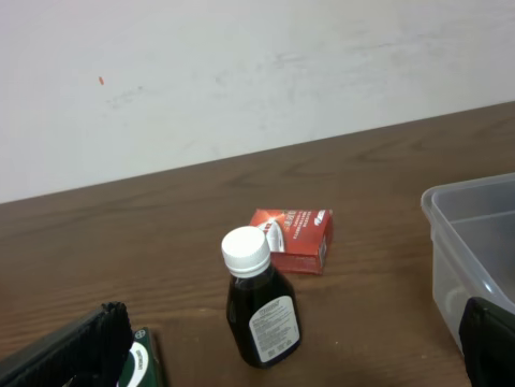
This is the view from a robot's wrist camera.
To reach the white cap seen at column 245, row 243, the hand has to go left.
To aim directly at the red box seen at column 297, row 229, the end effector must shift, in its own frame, down.
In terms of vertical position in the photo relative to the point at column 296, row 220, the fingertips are further down.
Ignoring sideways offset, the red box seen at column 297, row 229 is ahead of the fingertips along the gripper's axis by 9 inches.
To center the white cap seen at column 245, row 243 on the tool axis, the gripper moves 1 inch to the left and 2 inches down.
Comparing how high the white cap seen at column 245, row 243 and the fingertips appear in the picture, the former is higher.
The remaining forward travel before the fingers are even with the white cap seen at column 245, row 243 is 4 inches.
